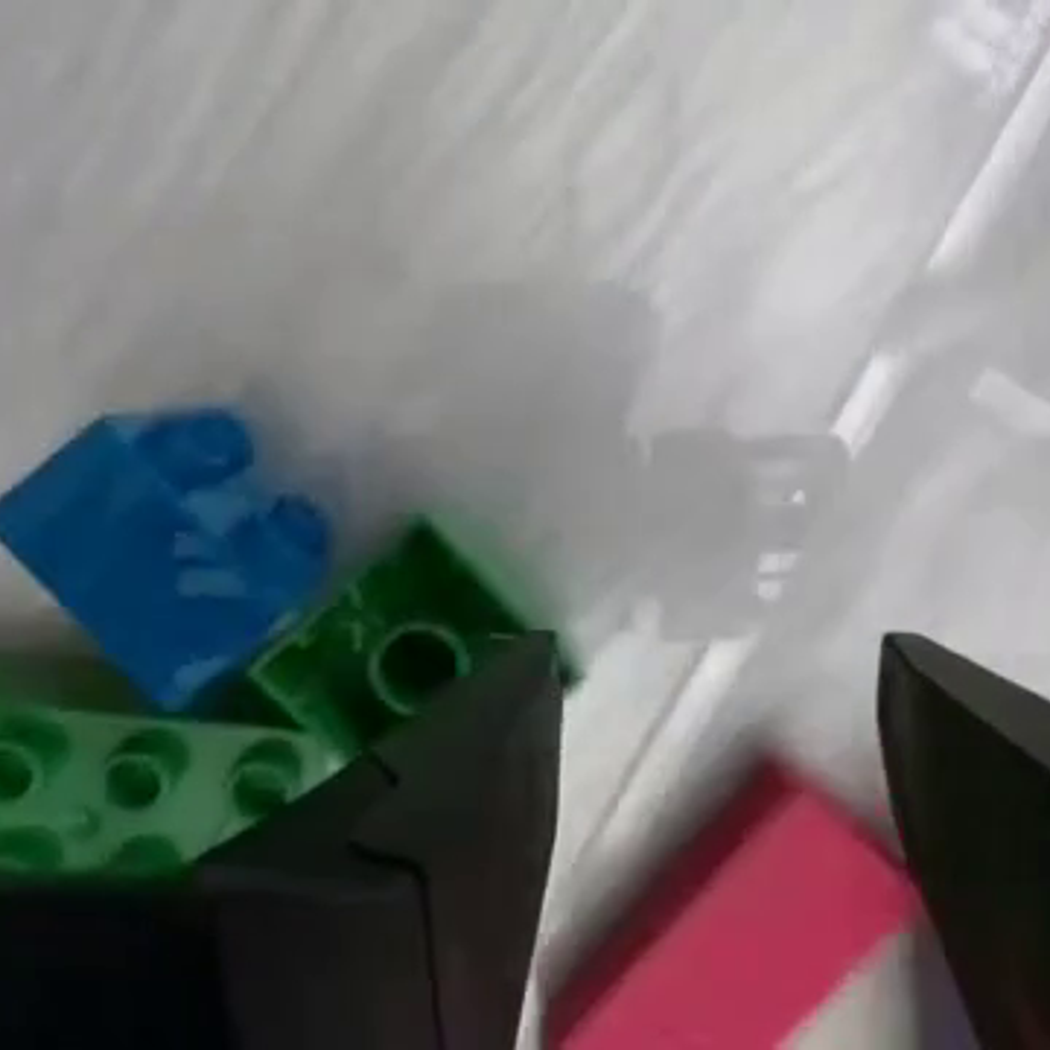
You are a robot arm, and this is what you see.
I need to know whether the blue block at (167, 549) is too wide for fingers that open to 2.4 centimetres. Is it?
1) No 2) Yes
2
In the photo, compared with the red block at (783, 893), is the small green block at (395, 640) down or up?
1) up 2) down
1
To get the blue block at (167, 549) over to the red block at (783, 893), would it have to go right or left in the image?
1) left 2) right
2
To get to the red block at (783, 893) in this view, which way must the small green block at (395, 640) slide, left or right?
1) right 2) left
1
